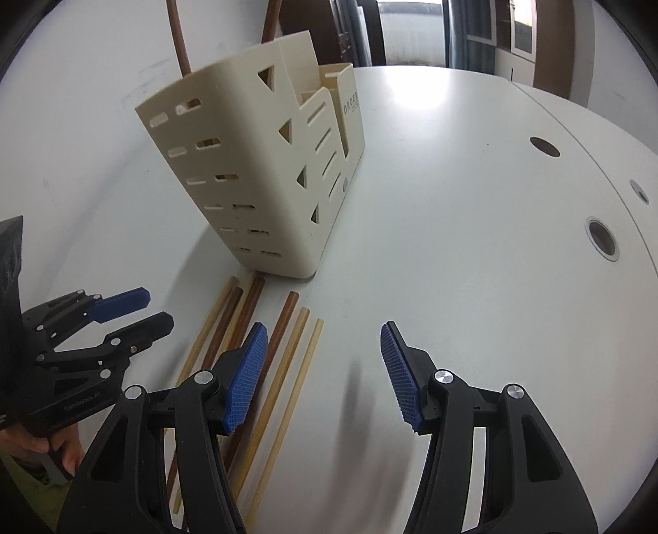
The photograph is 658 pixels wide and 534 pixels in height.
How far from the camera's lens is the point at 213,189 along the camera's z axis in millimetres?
136

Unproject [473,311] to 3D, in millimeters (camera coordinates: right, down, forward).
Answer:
(108, 32, 166)

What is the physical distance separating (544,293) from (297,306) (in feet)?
0.69

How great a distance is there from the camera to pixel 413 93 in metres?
0.40

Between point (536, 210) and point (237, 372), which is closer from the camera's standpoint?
point (237, 372)

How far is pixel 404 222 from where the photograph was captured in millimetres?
222

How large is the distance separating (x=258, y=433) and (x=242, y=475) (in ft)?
0.12

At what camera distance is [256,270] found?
0.21 metres

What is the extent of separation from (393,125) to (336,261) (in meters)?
0.26

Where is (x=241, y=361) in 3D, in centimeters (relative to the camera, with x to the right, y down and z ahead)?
(-3.5, 3.7, 9.0)

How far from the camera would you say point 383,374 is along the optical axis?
15.6cm

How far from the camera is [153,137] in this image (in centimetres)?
10.7

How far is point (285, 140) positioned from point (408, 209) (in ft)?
0.47

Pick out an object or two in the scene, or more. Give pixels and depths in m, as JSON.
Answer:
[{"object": "holder", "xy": [263, 172], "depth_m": 0.122}, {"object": "chopsticks", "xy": [277, 337], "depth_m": 0.182}]

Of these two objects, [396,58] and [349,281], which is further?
[396,58]

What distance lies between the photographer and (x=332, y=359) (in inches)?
6.60

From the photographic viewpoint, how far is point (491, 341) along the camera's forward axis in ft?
0.49

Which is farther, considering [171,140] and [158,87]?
[158,87]
